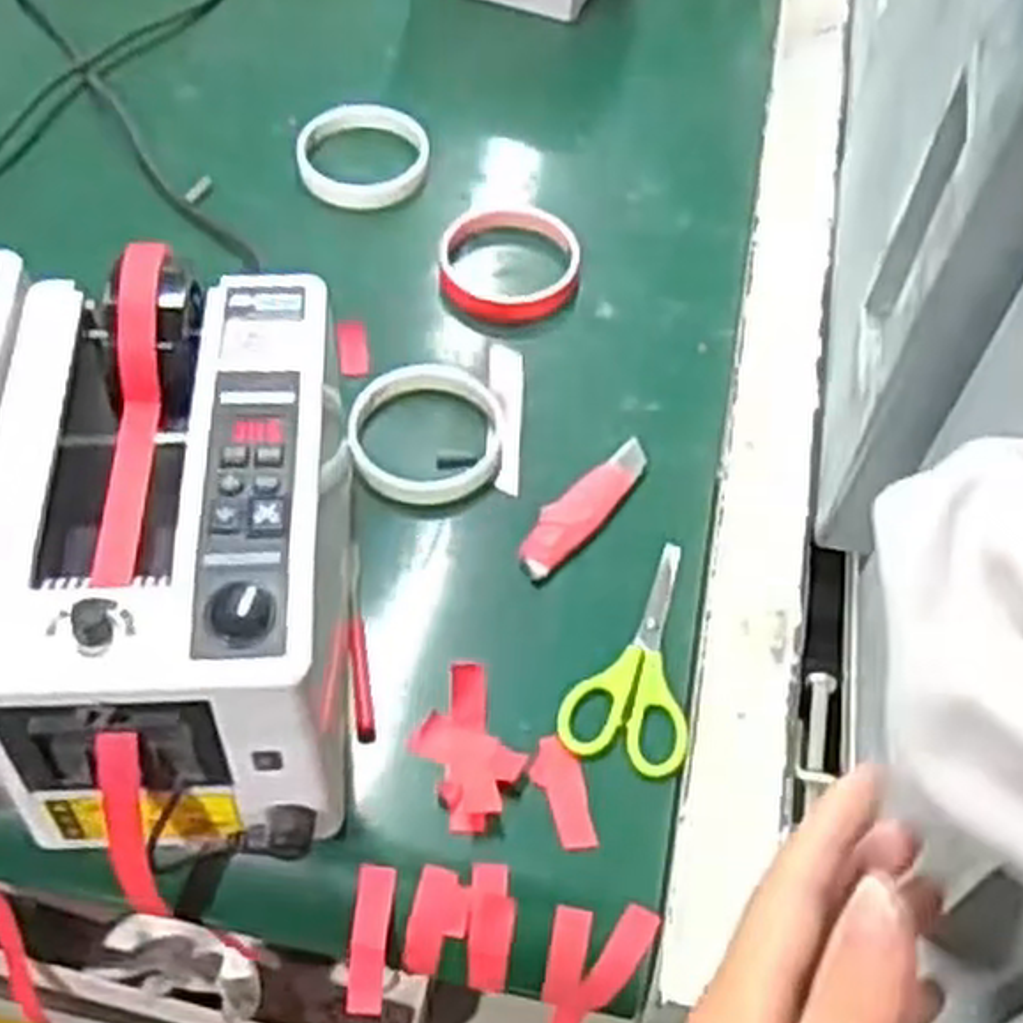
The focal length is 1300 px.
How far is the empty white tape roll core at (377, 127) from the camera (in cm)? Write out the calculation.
Edge pixels: (295, 158), (430, 158)
Actual size parallel to the image plane: about 8.7 cm
Apparent size = 430 - 295 = 135 px
Distance from the camera = focal length * actual size / apparent size = 1300 * 8.7 / 135 = 83.8 cm
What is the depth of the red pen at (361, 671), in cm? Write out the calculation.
Edge pixels: (356, 614), (367, 743)
Actual size parallel to the image plane: about 6.3 cm
Apparent size = sqrt((367 - 356)^2 + (743 - 614)^2) = 129 px
Distance from the camera = focal length * actual size / apparent size = 1300 * 6.3 / 129 = 63.5 cm
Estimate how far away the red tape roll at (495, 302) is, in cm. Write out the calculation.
Edge pixels: (437, 266), (581, 266)
Actual size parallel to the image plane: about 8.7 cm
Apparent size = 581 - 437 = 144 px
Distance from the camera = focal length * actual size / apparent size = 1300 * 8.7 / 144 = 78.5 cm
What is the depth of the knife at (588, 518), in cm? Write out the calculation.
Edge pixels: (521, 564), (645, 455)
Actual size parallel to the image plane: about 8.8 cm
Apparent size = sqrt((645 - 521)^2 + (564 - 455)^2) = 165 px
Distance from the camera = focal length * actual size / apparent size = 1300 * 8.8 / 165 = 69.3 cm
